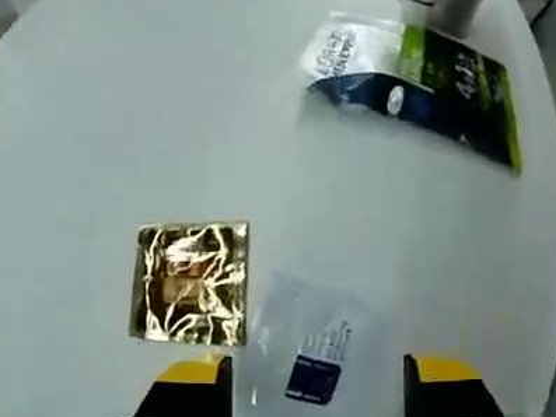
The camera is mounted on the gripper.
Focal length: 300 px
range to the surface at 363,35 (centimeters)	19
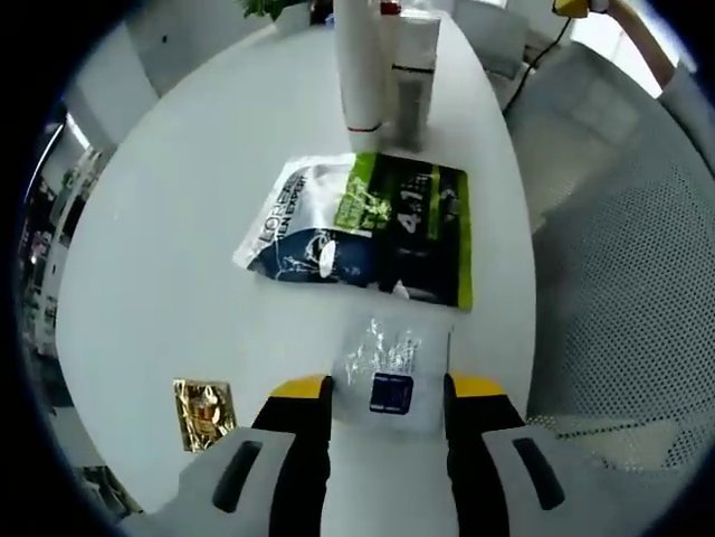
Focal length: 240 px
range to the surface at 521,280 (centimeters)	15
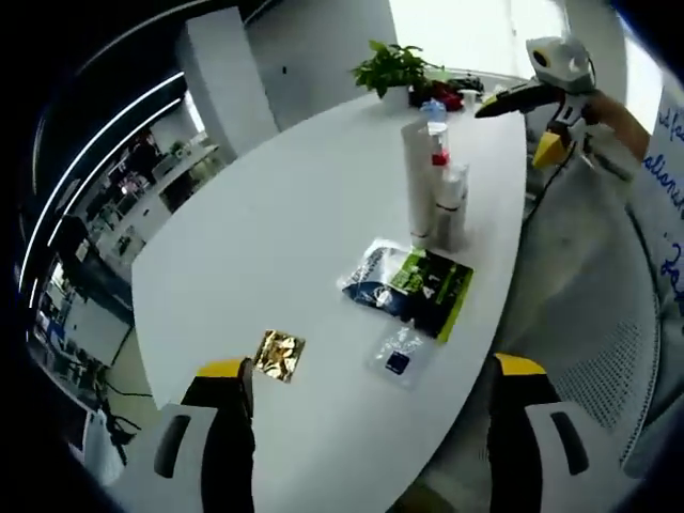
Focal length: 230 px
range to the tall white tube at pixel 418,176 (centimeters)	23
